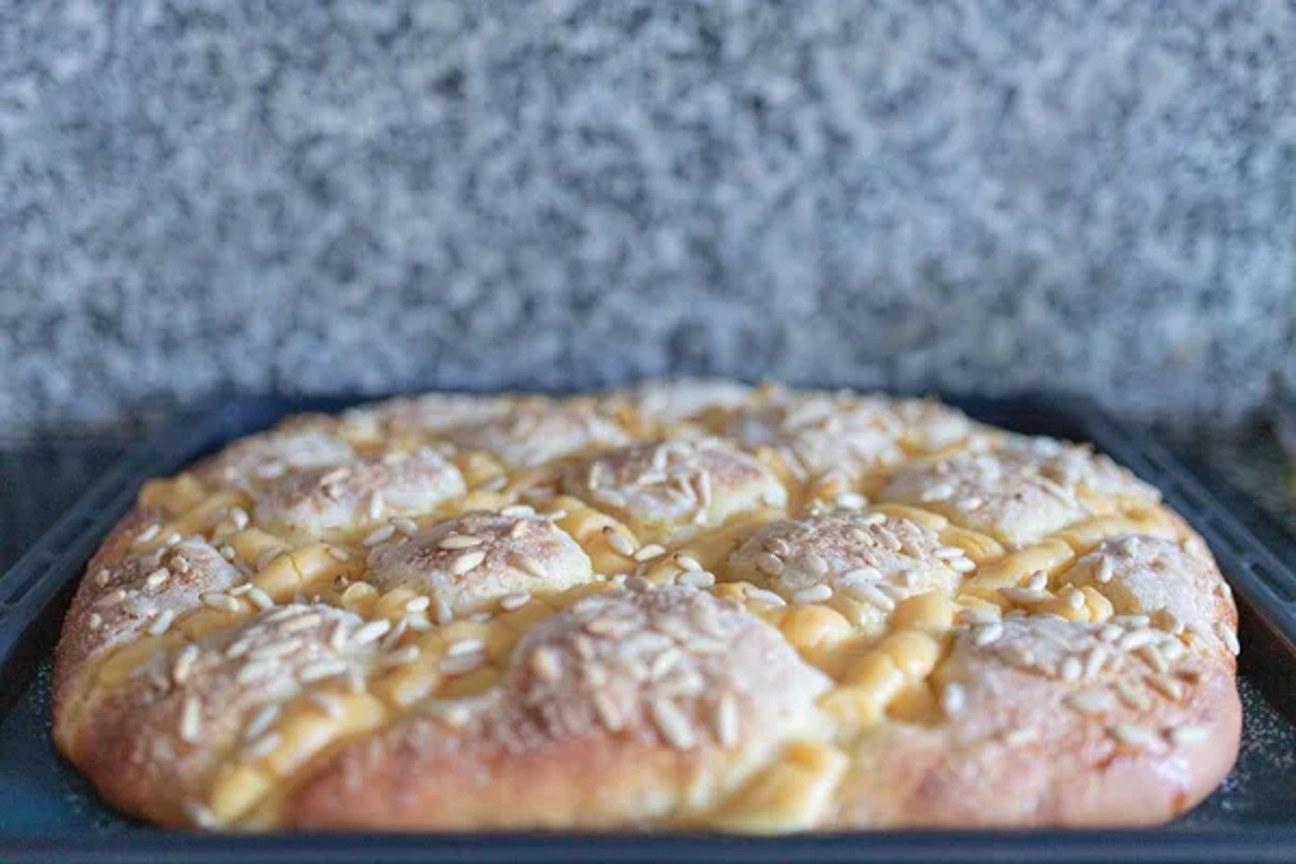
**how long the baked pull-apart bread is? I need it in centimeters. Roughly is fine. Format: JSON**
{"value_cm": 31}

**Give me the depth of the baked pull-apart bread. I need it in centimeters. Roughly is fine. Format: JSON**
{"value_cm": 48}

